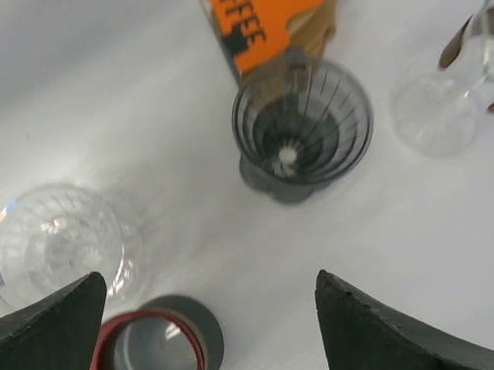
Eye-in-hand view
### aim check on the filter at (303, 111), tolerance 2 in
no

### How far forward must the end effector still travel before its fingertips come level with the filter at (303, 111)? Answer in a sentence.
The gripper's remaining advance to be level with the filter at (303, 111) is 8.5 in.

